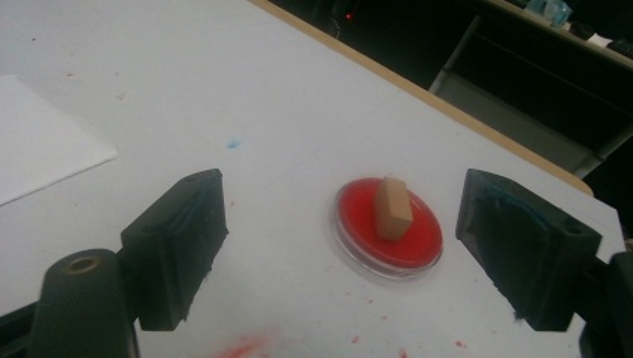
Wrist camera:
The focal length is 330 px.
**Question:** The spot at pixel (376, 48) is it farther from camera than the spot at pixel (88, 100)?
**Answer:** yes

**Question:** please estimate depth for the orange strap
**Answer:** There isn't an orange strap in this view.

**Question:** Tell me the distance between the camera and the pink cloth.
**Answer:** I don't see the pink cloth anywhere in the frame.

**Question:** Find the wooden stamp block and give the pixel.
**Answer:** (391, 208)

